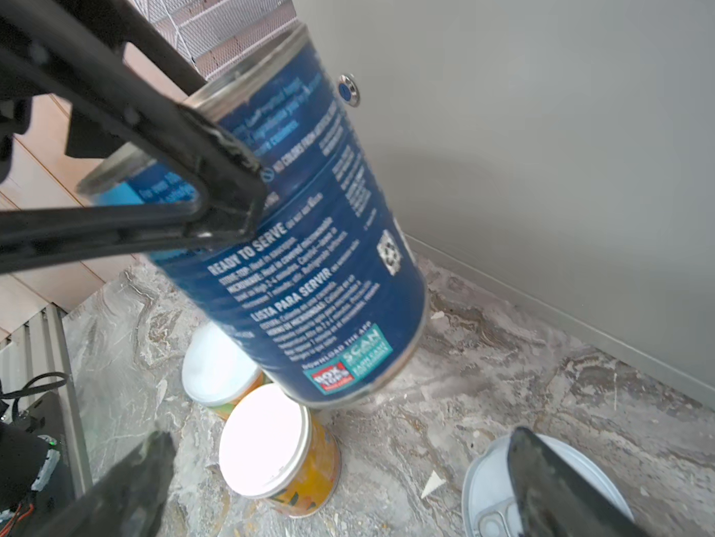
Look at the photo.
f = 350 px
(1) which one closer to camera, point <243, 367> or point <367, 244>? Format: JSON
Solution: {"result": "point <367, 244>"}
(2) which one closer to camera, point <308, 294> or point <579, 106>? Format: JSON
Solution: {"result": "point <308, 294>"}
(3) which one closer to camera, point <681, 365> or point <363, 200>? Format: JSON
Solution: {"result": "point <363, 200>"}
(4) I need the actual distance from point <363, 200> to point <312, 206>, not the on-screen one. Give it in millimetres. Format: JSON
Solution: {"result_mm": 21}
